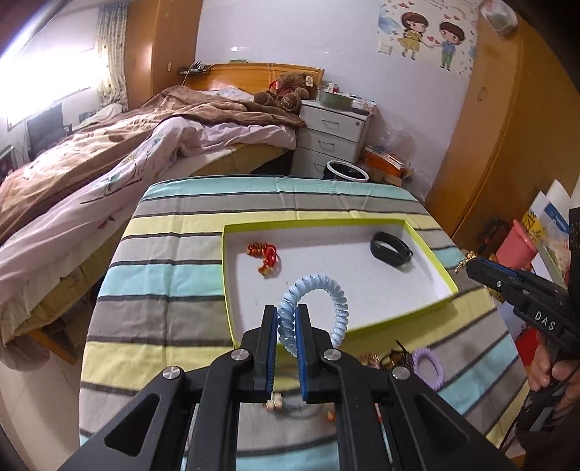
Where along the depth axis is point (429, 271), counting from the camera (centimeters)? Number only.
28.2
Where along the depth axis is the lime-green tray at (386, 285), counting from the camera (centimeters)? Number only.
26.3
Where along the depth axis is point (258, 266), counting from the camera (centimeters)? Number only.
25.7
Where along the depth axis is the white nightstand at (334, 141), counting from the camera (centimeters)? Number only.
118.5
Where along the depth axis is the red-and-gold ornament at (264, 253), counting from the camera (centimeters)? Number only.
26.1
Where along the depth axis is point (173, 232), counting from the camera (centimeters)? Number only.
27.7
